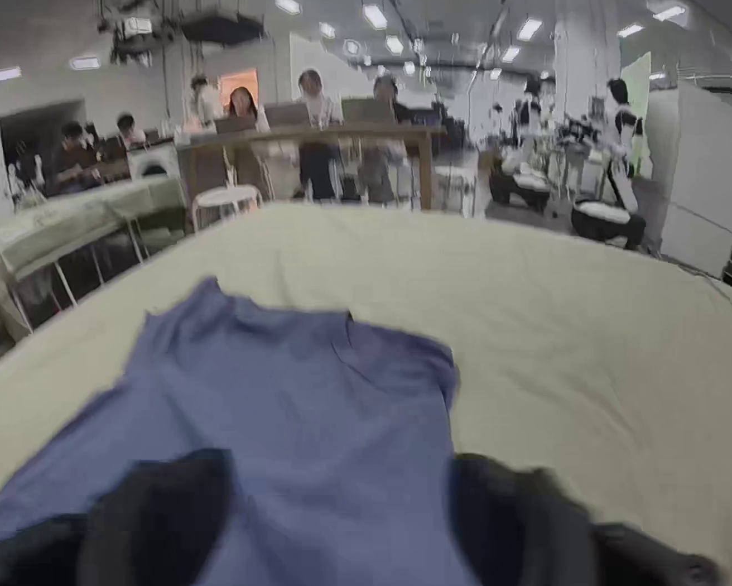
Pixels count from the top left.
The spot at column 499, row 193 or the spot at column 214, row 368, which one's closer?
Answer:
The spot at column 214, row 368.
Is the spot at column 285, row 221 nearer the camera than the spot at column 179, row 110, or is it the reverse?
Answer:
The spot at column 285, row 221.
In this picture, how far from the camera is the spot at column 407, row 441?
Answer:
23.4 cm.
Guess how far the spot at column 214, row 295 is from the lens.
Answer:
42.6 cm.
